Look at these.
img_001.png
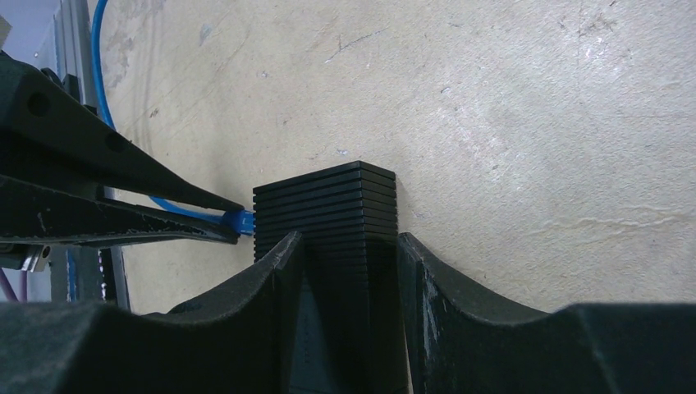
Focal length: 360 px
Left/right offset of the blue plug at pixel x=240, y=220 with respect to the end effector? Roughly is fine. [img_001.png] For the blue plug at pixel x=240, y=220: 6 cm to the left.
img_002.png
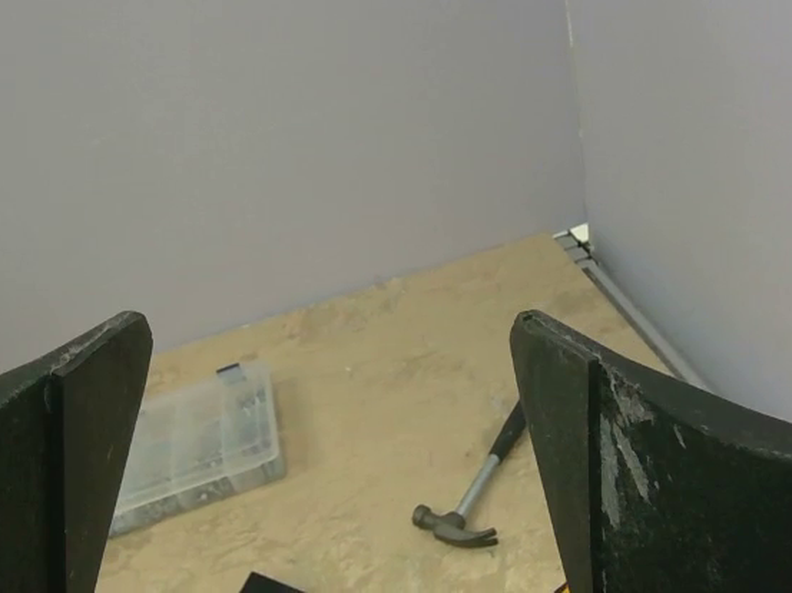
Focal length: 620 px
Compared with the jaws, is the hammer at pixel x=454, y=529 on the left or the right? Confirmed: right.
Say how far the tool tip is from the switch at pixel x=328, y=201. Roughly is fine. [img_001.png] The fingertips are 3 cm from the switch at pixel x=328, y=201.
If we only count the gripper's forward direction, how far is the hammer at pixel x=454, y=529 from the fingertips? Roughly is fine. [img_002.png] 9 cm forward.
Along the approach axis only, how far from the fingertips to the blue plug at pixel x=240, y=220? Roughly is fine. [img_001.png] About 4 cm, forward only.
